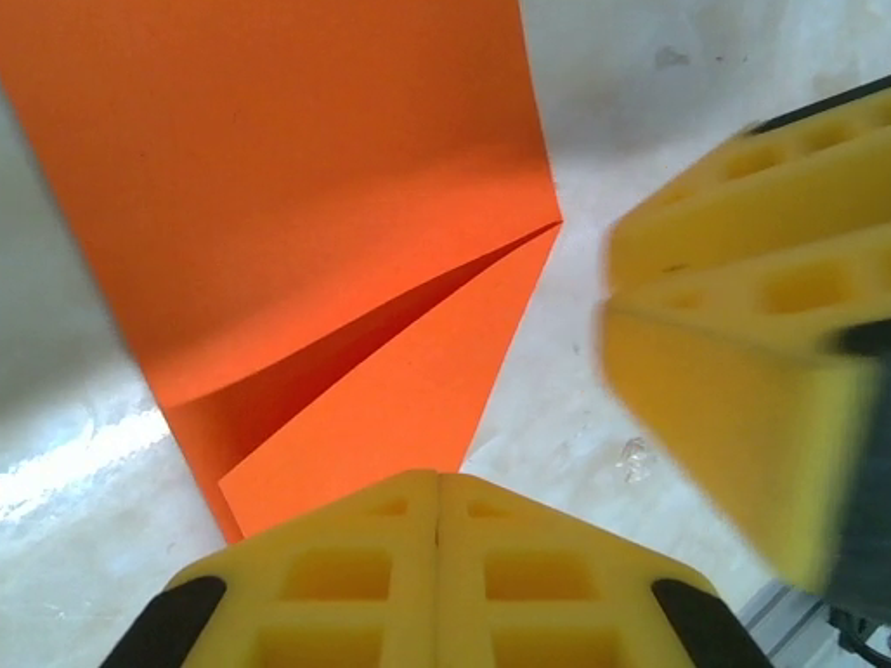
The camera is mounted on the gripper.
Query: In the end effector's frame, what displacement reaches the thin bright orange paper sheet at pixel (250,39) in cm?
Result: Approximately 3.2 cm left, 5.5 cm up and 5.0 cm forward.
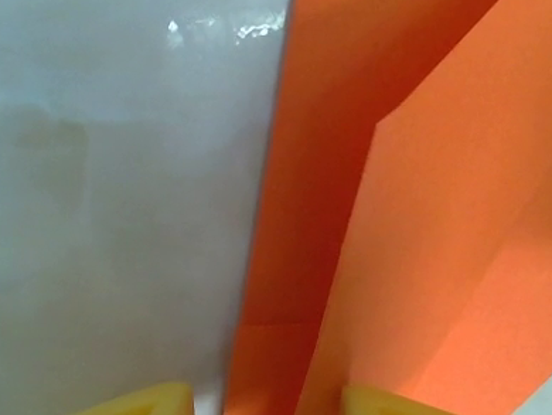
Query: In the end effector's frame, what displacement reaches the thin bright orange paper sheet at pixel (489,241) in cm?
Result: Approximately 4.4 cm right, 1.7 cm up and 2.8 cm forward.
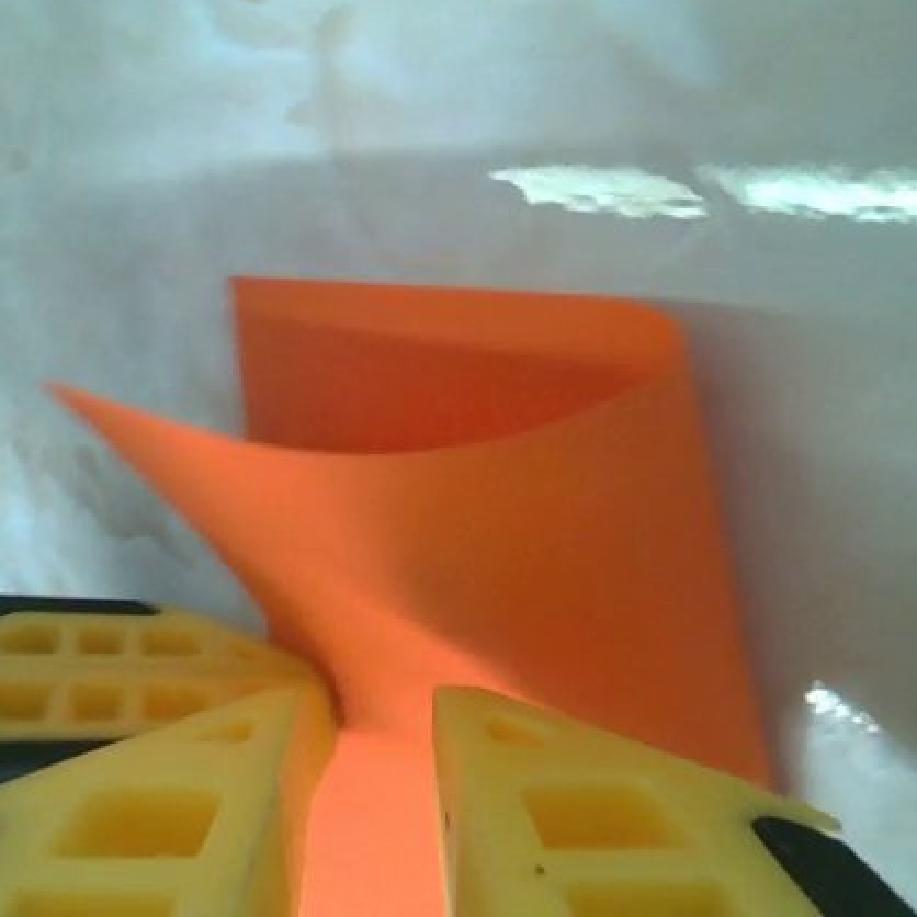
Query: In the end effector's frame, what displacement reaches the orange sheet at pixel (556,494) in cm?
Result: Approximately 2.1 cm right, 2.0 cm up and 1.5 cm forward.
